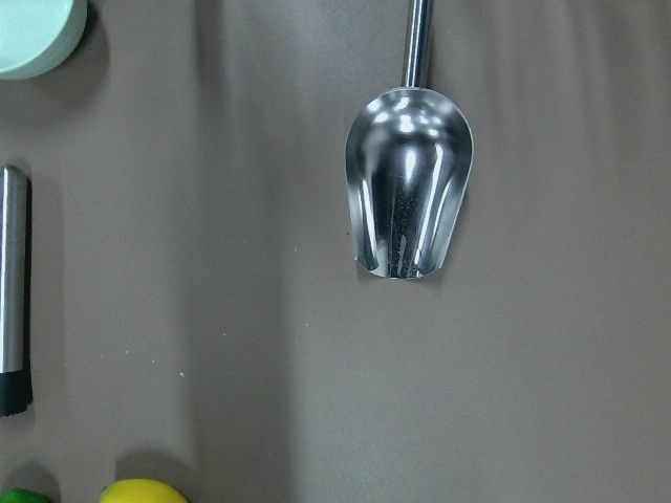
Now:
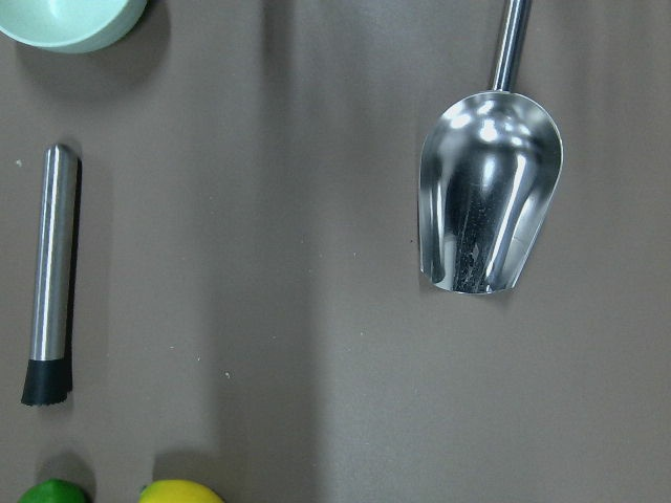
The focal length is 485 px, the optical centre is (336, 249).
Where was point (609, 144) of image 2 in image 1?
[522, 131]
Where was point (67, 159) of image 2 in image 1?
[16, 179]
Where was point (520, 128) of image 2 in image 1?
[434, 120]
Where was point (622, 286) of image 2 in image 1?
[544, 261]
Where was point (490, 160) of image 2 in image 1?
[410, 152]
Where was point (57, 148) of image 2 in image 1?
[5, 169]
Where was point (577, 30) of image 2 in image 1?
[484, 30]
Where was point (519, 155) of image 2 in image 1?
[437, 146]
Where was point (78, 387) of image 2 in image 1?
[38, 397]
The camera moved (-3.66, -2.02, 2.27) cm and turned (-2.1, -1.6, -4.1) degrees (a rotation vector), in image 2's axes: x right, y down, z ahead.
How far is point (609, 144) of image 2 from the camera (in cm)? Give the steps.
In image 1: (522, 131)
Lens distortion: small
Without the rotation = (522, 131) rotated by (2.1, 1.6, 4.1) degrees = (548, 125)
Parallax in x = 548 - 609 = -61 px
Pixels from centre = 548 - 336 = 212 px
Depth = (focal length * move right - pixels from centre * move ahead) / parallax = (485 * (-3.66) - 212 * 2.27) / (-61) = (-1775.1 - 481.24) / (-61) = -2256.34 / (-61) = 37.0 cm
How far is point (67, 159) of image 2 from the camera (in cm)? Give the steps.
In image 1: (16, 179)
Lens distortion: small
Without the rotation = (16, 179) rotated by (2.1, 1.6, 4.1) degrees = (39, 140)
Parallax in x = 39 - 67 = -28 px
Pixels from centre = 39 - 336 = -297 px
Depth = (focal length * move right - pixels from centre * move ahead) / parallax = (485 * (-3.66) - (-297) * 2.27) / (-28) = (-1775.1 - (-674.19)) / (-28) = -1100.91 / (-28) = 39.3 cm
